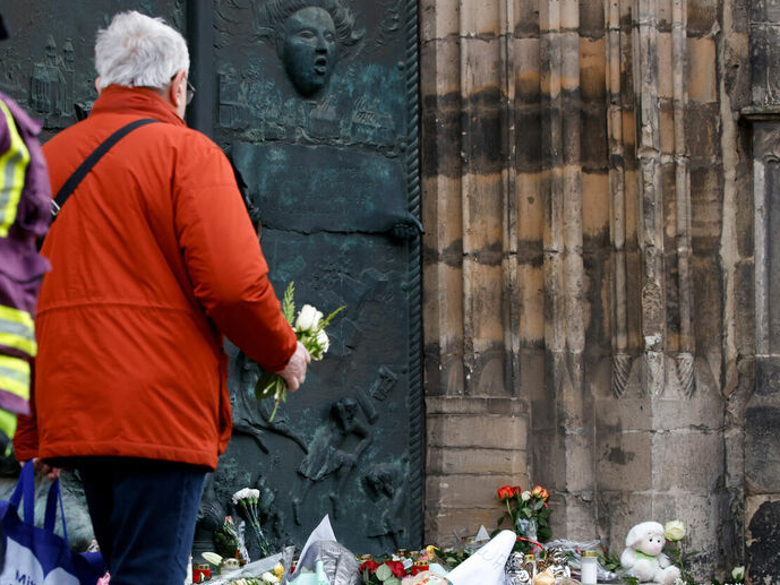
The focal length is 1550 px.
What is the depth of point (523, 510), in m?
8.219
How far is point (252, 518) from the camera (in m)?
7.887
